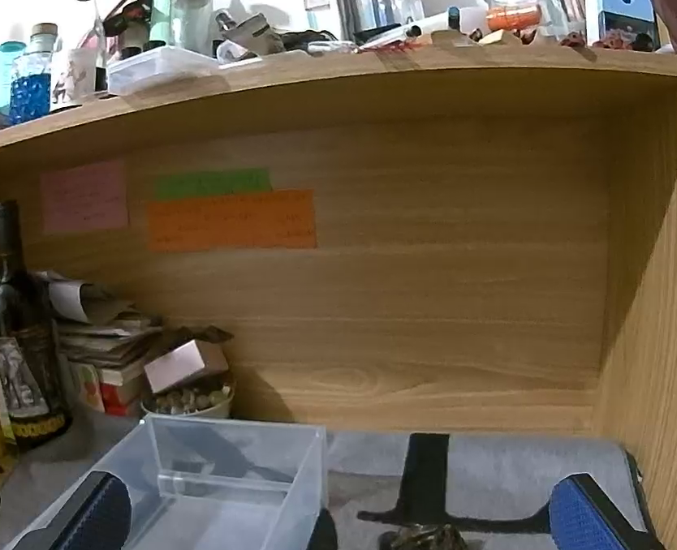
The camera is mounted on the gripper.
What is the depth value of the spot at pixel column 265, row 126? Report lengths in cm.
49.3 cm
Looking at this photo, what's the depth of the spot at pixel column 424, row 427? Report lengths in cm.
55.3 cm
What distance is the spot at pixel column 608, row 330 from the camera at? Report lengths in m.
0.475 m
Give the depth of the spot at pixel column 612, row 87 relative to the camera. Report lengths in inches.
12.1 in
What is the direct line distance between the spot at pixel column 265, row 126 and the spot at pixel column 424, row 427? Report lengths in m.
0.376 m
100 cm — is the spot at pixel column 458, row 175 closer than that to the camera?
Yes
